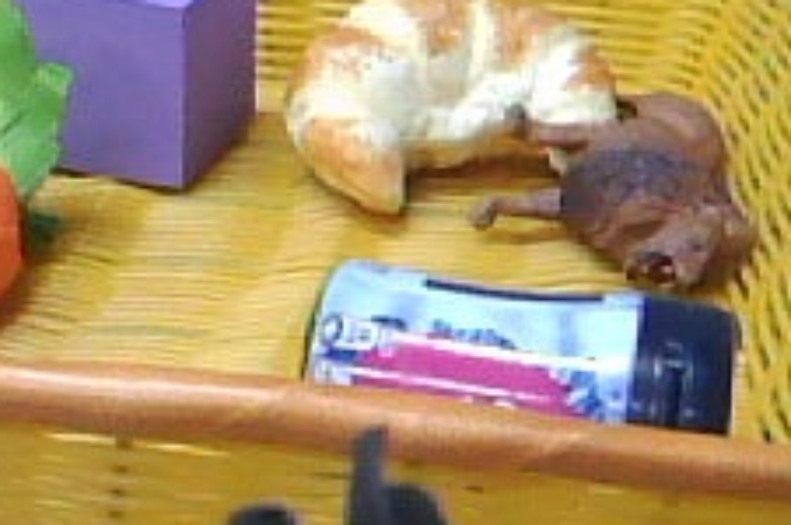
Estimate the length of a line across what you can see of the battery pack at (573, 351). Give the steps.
Real size ≈ 7.7 cm
Endpoints: (314, 319), (734, 372)
Size in pixels = √((734 - 314)² + (372 - 319)²) = 423 px
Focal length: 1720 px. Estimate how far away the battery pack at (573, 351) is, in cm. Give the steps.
Distance from the camera = focal length × real size / size in pixels = 1720 × 7.7 / 423 = 31.3 cm
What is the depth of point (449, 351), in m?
0.318
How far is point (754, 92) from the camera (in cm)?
52.3
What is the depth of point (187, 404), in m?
0.261
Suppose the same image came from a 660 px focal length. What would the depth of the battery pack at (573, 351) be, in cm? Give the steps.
Distance from the camera = focal length × real size / size in pixels = 660 × 7.7 / 423 = 12.0 cm
